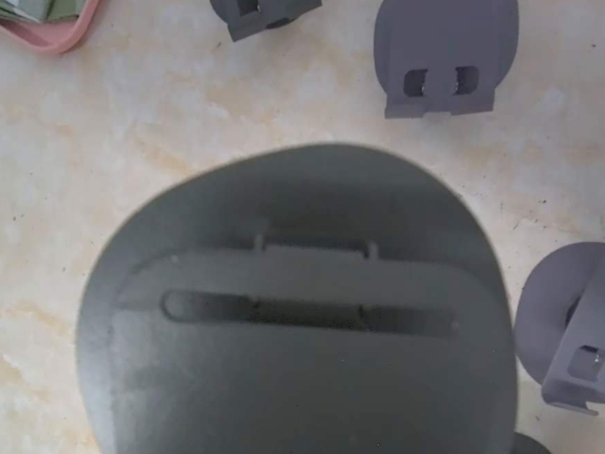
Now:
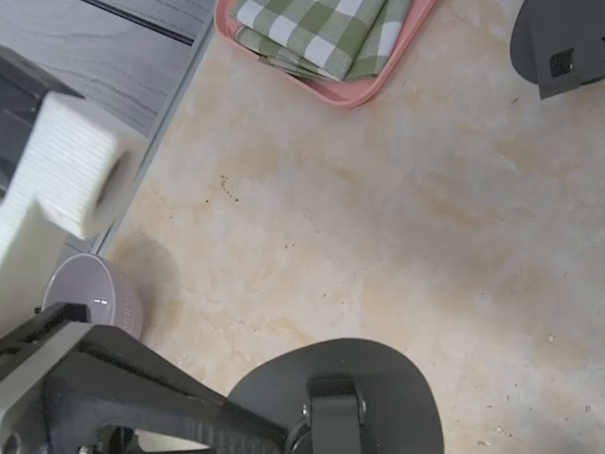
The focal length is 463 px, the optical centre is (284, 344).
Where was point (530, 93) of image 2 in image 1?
[226, 35]
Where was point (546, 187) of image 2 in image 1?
[256, 133]
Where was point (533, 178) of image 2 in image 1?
[244, 124]
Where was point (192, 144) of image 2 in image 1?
out of view
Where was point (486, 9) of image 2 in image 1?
out of view
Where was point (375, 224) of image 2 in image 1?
[104, 185]
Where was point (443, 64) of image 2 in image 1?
[148, 4]
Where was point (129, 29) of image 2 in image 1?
out of view
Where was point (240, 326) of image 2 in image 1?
out of view
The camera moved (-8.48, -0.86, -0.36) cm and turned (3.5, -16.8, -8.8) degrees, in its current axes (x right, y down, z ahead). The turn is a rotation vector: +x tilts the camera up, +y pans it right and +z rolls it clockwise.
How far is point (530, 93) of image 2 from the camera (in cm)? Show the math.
In image 1: (226, 35)
Lens distortion: small, but non-square pixels can throw off triangulation
Depth by eye ≈ 32.1 cm
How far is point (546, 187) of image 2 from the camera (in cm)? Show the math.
In image 1: (256, 133)
Lens distortion: small, but non-square pixels can throw off triangulation
Depth by eye ≈ 31.1 cm
